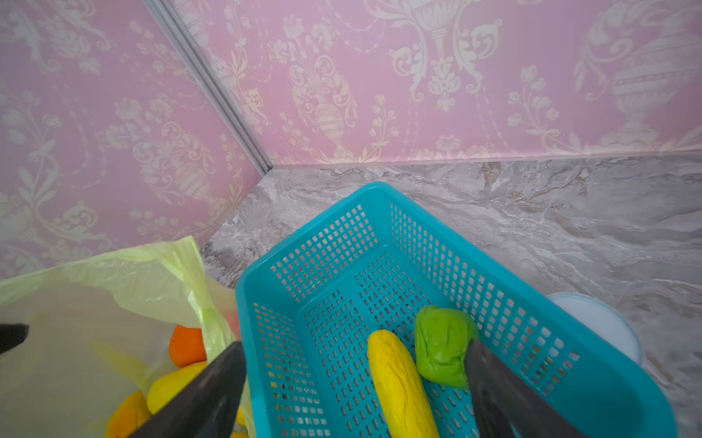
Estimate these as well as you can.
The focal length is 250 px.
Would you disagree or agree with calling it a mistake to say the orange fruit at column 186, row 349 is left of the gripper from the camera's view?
disagree
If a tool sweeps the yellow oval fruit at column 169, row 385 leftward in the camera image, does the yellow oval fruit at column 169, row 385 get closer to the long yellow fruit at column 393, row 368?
no
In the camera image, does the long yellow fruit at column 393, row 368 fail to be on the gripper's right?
no
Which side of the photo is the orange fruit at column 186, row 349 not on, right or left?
right
